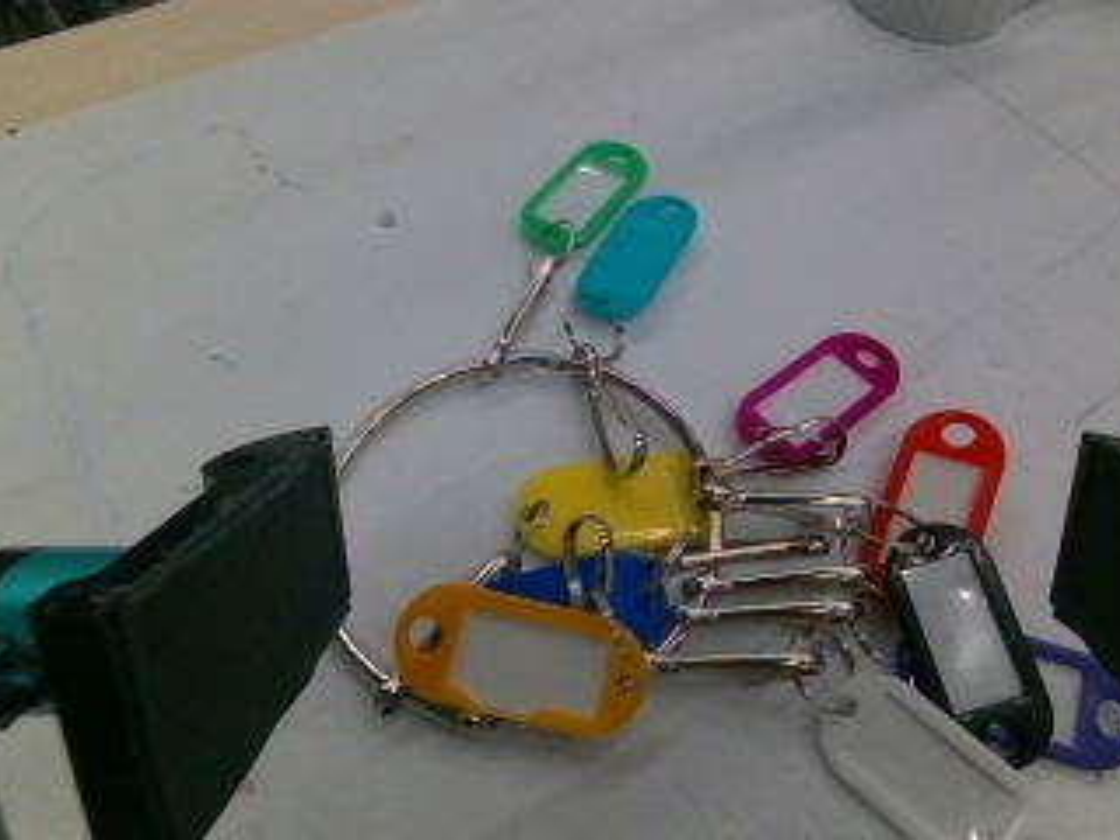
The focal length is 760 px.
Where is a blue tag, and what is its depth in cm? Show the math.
Location: (621, 281)
Endpoints: (610, 238), (664, 277)
Size in pixels = sqrt((664 - 610)^2 + (277 - 238)^2) = 67 px
Actual size: about 1.9 cm
Distance = focal length * actual size / size in pixels = 760 * 1.9 / 67 = 21.6 cm
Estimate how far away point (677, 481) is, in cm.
17.1
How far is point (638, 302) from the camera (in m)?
0.195
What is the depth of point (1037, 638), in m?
0.160
